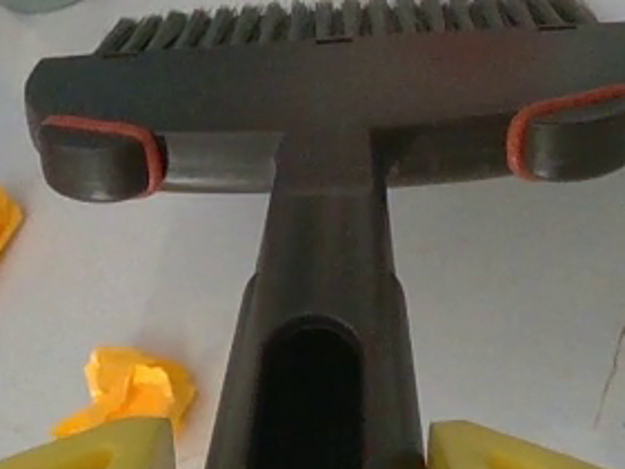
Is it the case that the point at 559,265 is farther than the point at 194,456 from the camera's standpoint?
No

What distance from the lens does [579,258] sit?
0.238m

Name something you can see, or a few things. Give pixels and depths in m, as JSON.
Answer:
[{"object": "brush", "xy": [348, 96], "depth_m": 0.173}]

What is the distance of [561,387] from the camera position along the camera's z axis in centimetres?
22.7

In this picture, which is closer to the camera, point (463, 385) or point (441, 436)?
point (441, 436)

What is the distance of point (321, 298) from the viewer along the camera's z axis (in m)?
0.110

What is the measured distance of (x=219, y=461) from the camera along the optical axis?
3.45 inches

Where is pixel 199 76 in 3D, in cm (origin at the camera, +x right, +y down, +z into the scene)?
(-2.5, -3.4, 18.6)

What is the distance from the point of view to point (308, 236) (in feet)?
0.406

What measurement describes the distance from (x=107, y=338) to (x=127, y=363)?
0.032 meters

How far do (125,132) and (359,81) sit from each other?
4.8 centimetres

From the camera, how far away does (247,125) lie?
168 millimetres

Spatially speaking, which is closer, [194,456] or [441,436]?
[441,436]

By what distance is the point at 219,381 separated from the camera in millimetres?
287

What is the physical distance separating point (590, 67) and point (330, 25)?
6.5cm

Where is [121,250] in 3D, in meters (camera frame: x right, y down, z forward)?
(-0.074, 0.006, 0.339)

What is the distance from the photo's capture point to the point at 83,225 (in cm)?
35.8

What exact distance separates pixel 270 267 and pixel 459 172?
0.209 feet
